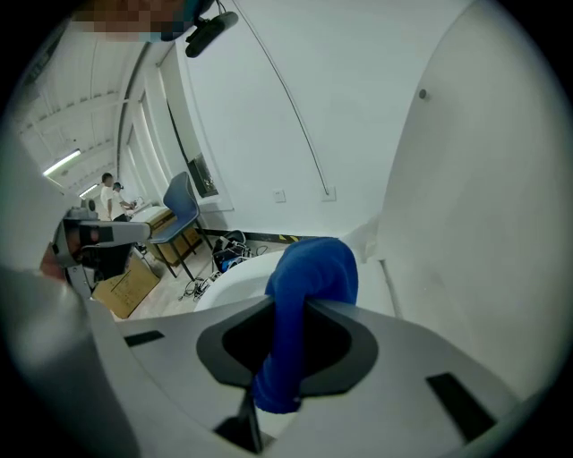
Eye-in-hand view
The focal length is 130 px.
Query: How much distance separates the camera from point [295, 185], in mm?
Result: 821
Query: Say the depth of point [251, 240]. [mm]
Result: 1288
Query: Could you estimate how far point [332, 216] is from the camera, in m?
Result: 0.830
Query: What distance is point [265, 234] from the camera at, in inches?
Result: 45.8
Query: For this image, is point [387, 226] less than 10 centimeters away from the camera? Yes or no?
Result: No.
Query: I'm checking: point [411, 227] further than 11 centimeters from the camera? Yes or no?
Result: Yes.
